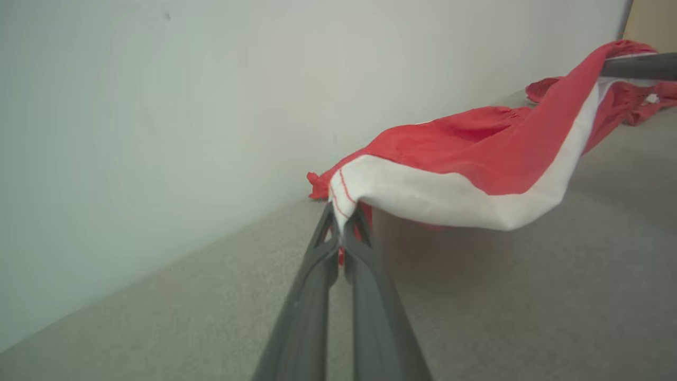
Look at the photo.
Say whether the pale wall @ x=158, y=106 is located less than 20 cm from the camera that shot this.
No.
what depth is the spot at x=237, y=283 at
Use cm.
25.3 cm.
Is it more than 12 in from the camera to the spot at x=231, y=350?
No.
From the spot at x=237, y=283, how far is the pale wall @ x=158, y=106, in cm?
29.1 cm.
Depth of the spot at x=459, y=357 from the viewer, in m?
0.164 m.
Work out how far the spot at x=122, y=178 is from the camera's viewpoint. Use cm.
37.5 cm.
